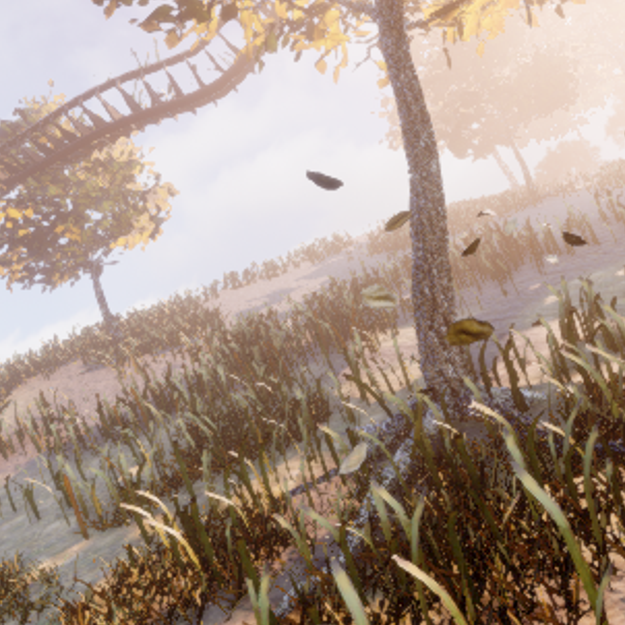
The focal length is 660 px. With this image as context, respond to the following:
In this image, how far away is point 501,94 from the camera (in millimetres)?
35955

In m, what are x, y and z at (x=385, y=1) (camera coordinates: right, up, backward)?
(0.97, 4.16, -8.25)

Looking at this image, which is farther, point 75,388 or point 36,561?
point 75,388

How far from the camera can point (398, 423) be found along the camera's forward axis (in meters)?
9.04

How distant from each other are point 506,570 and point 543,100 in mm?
36291

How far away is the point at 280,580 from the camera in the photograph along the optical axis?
22.6ft

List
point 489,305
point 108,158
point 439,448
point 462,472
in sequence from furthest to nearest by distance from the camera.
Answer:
point 108,158 > point 489,305 > point 439,448 > point 462,472

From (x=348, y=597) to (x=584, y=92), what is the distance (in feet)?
191

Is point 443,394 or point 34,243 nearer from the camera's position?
point 443,394

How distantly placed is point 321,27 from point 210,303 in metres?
28.1

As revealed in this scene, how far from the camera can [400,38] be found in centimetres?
838

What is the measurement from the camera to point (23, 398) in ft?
90.8

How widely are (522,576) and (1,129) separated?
30857 mm

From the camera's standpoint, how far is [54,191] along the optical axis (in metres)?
26.1

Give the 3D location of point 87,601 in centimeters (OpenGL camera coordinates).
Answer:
(-233, -290, -741)

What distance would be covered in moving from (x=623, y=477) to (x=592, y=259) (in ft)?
35.2

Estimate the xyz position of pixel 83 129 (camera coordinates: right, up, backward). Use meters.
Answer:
(-8.39, 6.85, -23.59)

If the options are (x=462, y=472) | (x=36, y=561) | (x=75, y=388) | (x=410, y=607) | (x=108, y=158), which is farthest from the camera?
(x=108, y=158)

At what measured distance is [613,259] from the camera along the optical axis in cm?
1473

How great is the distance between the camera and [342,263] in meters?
37.9

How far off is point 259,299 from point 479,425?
1007 inches

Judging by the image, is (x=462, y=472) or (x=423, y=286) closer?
(x=462, y=472)

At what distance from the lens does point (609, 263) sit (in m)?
14.5
